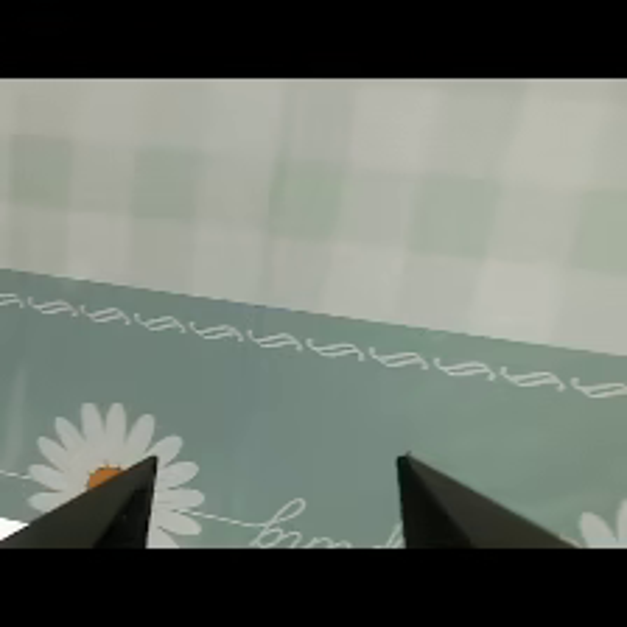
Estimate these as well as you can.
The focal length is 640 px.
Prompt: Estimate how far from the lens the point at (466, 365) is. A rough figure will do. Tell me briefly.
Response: The point at (466, 365) sits about 34 cm away.

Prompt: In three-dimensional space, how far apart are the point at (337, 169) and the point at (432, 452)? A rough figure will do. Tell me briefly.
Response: It's about 16 cm.

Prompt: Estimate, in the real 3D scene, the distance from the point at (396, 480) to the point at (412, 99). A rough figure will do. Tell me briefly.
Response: About 20 cm.

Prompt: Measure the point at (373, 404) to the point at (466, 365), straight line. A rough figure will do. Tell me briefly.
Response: About 5 cm, straight-line.

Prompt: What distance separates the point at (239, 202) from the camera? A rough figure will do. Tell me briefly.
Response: That's 35 cm.

